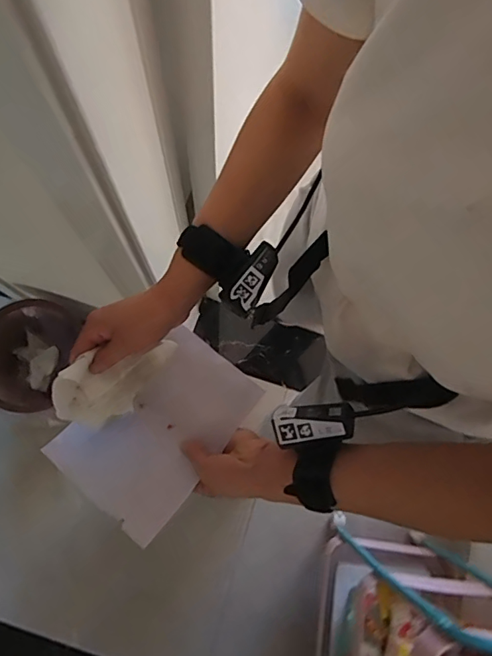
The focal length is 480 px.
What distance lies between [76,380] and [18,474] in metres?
0.94

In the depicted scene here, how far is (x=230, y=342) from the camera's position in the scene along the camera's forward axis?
135.0 cm

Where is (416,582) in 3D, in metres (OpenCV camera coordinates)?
(0.318, 0.473, 0.918)

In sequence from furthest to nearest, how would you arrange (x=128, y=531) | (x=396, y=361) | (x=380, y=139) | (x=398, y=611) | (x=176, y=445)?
(x=398, y=611), (x=176, y=445), (x=128, y=531), (x=396, y=361), (x=380, y=139)

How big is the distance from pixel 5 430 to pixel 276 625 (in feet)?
2.75

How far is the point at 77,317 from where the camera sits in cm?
113.6

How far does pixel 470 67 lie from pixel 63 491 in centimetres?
124.5

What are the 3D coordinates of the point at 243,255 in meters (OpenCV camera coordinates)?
(-0.002, -0.068, 0.443)

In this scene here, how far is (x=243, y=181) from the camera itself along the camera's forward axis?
42.6 centimetres

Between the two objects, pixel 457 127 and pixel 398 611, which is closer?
pixel 457 127

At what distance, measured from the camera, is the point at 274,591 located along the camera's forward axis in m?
1.20

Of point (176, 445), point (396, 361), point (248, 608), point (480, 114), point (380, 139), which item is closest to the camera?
point (480, 114)

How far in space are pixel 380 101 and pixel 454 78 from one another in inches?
1.83

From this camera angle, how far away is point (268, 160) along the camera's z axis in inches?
16.53

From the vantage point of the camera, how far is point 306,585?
1.20m

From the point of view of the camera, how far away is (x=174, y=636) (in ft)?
3.76

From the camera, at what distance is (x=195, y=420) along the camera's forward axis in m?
0.54

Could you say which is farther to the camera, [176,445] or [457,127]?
[176,445]

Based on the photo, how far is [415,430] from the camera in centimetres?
51.2

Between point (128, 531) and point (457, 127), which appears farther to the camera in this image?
point (128, 531)

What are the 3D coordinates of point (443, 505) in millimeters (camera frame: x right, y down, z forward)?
(144, 129, 360)

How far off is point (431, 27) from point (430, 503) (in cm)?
30.8

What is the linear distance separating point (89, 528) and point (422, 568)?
2.437ft
